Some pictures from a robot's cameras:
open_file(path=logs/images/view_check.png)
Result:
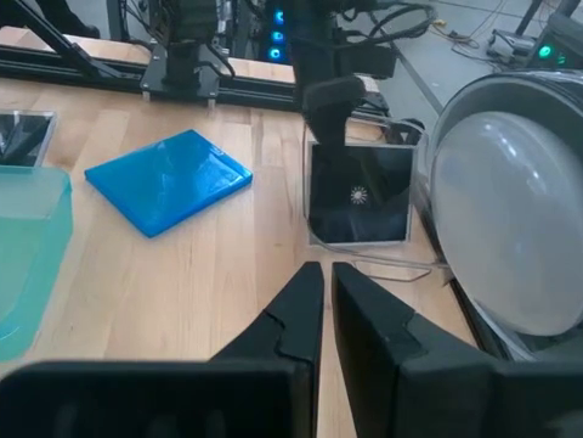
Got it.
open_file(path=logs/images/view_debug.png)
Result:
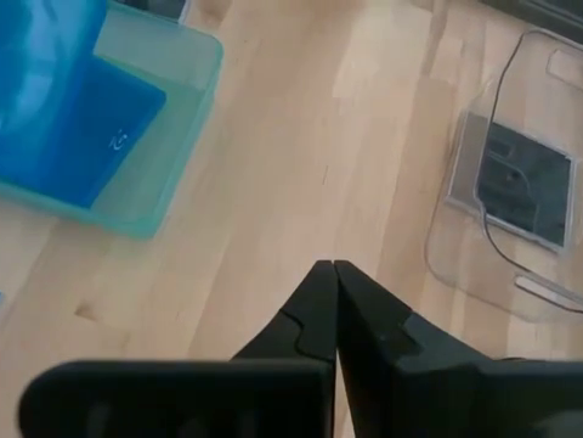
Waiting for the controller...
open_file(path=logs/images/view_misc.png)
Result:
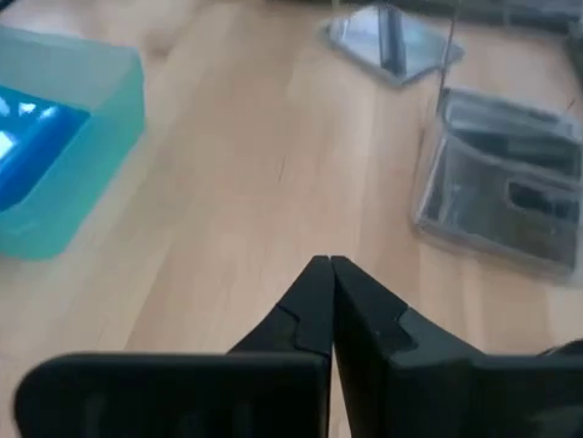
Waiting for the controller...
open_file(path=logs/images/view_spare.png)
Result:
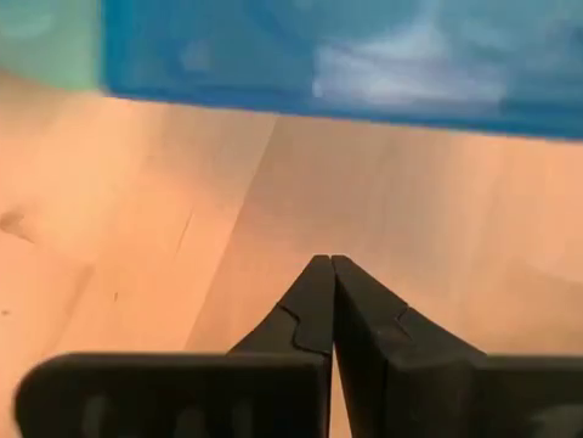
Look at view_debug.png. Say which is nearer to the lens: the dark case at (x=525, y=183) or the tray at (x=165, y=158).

The tray.

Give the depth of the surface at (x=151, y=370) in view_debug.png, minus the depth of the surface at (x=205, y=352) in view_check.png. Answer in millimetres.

-335 millimeters.

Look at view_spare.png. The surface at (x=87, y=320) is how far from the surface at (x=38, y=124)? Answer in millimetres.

88 millimeters.

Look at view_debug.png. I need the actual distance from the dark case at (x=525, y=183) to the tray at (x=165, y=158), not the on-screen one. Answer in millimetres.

390 millimeters.

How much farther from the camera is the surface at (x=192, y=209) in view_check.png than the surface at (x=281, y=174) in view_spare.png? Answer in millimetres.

325 millimeters.

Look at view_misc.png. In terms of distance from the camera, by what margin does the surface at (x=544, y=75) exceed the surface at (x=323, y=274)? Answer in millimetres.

378 millimeters.

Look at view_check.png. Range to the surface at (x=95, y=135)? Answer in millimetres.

561 millimeters.

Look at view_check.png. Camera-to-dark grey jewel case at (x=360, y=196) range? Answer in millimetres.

473 millimeters.

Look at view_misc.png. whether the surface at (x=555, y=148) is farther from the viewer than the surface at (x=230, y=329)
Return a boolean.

True

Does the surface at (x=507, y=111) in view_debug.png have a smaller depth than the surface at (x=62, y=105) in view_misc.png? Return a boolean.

False

